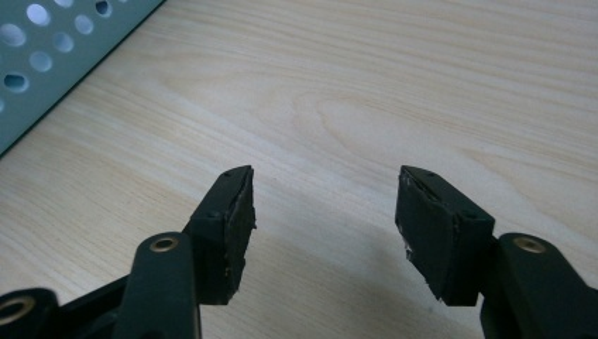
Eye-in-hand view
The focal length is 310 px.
For the point at (131, 208) versus the point at (261, 96), closer to the camera is the point at (131, 208).
For the point at (593, 165) versus the point at (71, 163), closer to the camera is the point at (593, 165).
For the point at (334, 54) versus the point at (474, 119), closer to the camera is the point at (474, 119).
The scene depth at the point at (535, 113) is 141 mm.
Measured point to point, the point at (261, 96) and the point at (535, 113) are 131 mm apart.
The distance of the point at (474, 119) from the point at (334, 54) is about 79 mm.
